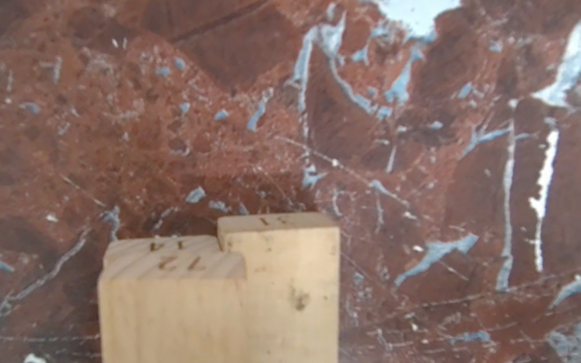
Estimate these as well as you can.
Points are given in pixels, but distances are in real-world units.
direct distance the spot at pixel (265, 318)–the spot at pixel (34, 32) = 7.6cm
which farther the spot at pixel (265, 318) or the spot at pixel (436, 297) = The spot at pixel (436, 297)
measured depth of the spot at pixel (34, 32) = 9.3cm
